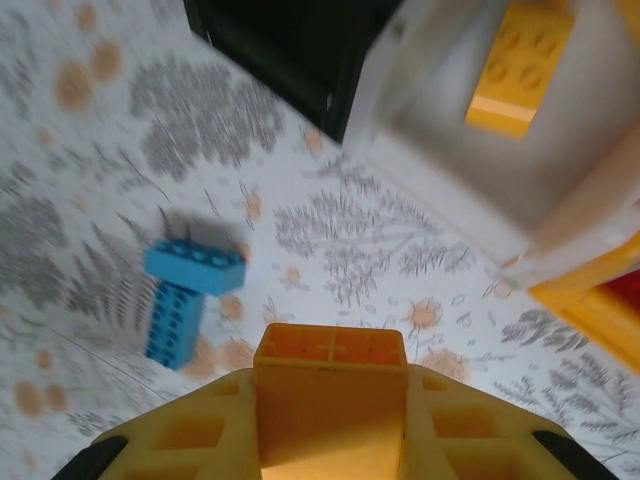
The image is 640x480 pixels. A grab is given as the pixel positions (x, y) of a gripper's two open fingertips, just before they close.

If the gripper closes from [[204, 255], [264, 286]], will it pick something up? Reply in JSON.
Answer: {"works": false, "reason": "finger_hits_object"}

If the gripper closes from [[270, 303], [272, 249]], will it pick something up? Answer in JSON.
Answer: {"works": false, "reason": "misses"}

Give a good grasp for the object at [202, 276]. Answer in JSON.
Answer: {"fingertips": [[193, 293], [206, 226]]}

